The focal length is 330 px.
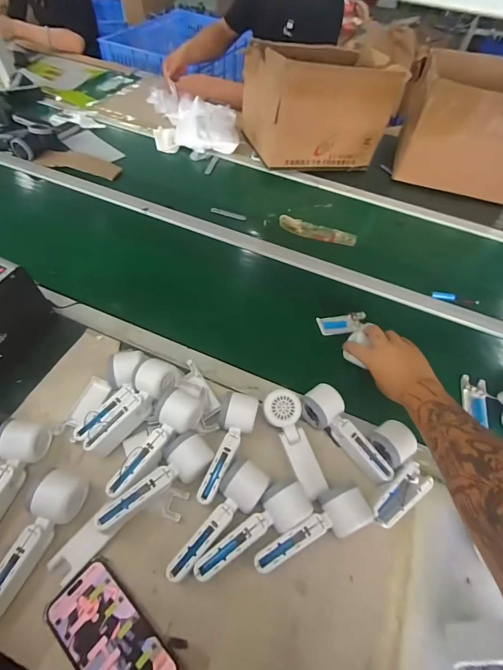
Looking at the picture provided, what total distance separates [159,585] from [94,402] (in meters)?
0.283

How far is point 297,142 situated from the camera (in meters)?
0.901

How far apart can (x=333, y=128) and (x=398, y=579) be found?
3.278ft

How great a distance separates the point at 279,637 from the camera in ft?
1.298

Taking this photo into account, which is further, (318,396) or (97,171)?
(97,171)

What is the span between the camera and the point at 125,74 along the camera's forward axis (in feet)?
4.375

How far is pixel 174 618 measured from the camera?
400mm

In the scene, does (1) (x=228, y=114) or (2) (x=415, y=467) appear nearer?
(2) (x=415, y=467)

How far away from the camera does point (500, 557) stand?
29.4 cm

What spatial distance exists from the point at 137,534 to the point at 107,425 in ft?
0.504

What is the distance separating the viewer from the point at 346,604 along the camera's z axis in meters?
0.419

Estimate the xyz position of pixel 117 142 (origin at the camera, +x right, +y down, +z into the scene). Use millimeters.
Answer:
(-420, -605, 1037)

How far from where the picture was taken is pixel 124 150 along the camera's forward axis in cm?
101.1

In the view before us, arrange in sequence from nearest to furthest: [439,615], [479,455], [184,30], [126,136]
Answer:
[479,455]
[439,615]
[126,136]
[184,30]

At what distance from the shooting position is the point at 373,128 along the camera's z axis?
0.932 meters

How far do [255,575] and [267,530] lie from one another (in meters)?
0.054

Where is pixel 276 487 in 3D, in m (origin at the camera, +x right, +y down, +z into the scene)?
(0.034, 0.212, 0.461)

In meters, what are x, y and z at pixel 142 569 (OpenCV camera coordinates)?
(-0.140, 0.301, 0.425)

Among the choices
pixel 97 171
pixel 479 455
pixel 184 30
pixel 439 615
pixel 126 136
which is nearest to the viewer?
pixel 479 455

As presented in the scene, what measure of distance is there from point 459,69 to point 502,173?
0.331 meters

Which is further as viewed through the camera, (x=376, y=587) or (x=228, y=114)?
(x=228, y=114)

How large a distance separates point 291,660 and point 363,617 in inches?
3.97

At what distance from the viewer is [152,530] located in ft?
1.462
